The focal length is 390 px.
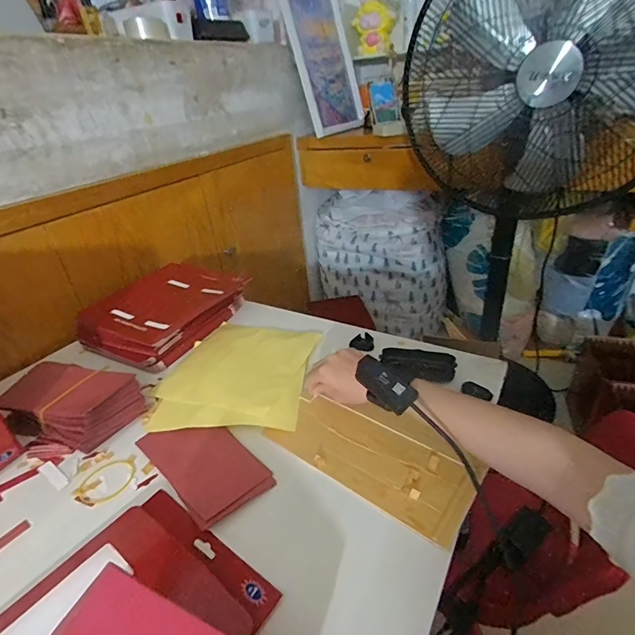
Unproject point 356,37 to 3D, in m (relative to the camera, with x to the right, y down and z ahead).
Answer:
(0.152, -1.102, 1.549)

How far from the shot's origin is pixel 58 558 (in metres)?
0.405

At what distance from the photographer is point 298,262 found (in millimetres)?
1522

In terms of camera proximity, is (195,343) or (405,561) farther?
(195,343)

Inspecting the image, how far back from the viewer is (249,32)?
115.6cm

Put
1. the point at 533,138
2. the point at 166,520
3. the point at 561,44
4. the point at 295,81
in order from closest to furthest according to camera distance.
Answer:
the point at 166,520, the point at 561,44, the point at 533,138, the point at 295,81

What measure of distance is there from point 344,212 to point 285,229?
0.741ft

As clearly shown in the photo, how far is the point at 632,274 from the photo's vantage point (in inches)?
49.80

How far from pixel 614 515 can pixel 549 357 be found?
3.947ft

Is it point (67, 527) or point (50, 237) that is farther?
point (50, 237)

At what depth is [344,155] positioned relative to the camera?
1.296 m

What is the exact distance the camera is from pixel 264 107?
1.251 meters

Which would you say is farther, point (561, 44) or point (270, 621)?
point (561, 44)

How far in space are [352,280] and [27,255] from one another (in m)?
1.060

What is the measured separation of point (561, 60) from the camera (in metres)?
0.661

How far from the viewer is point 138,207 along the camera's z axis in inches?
34.32

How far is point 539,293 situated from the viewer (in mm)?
1382

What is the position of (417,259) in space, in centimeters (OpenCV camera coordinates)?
(35.6, -20.7, 140.3)

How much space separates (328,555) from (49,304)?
669 millimetres

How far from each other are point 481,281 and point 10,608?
1410mm

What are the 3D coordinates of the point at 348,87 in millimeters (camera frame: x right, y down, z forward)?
(112, -845, 1444)

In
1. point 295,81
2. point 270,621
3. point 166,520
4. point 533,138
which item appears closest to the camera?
point 270,621

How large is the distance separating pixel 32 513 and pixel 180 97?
0.881 meters
